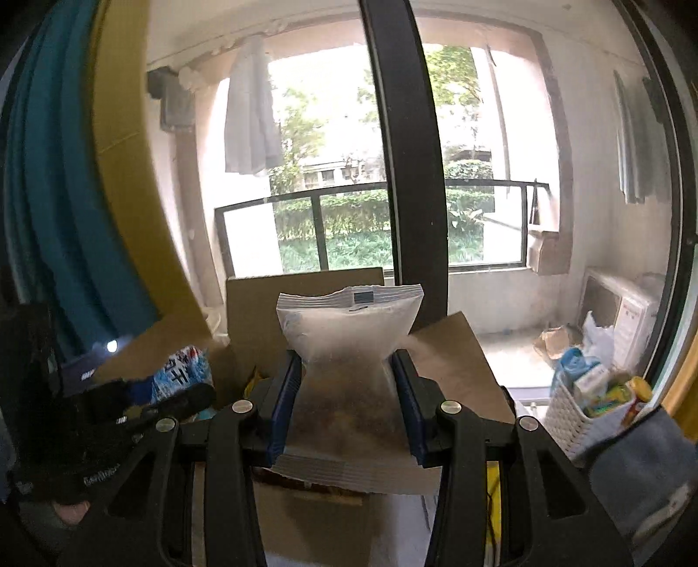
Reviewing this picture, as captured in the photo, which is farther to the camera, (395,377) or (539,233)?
(539,233)

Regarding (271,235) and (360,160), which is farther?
(271,235)

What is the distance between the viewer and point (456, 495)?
4.4 cm

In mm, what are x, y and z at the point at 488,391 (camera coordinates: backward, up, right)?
(-197, -92, 125)

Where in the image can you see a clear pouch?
[349,370]

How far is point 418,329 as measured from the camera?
1.222 ft

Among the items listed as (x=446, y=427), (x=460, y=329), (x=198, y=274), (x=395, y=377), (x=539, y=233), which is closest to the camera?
(x=446, y=427)

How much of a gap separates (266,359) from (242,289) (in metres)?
0.122

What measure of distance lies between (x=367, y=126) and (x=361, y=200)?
1.656ft

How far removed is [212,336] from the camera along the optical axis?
41.9cm

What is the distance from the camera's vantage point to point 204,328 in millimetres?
407

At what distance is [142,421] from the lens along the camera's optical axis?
0.097 m

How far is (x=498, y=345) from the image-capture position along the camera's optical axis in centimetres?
168.0

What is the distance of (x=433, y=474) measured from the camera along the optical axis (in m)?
0.098

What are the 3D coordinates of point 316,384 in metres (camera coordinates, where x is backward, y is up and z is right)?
(-0.106, -0.041, -0.012)

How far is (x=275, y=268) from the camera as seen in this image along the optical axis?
6.382 feet

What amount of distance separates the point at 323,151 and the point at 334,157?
0.285ft

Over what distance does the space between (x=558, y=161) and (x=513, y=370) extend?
1.467 m
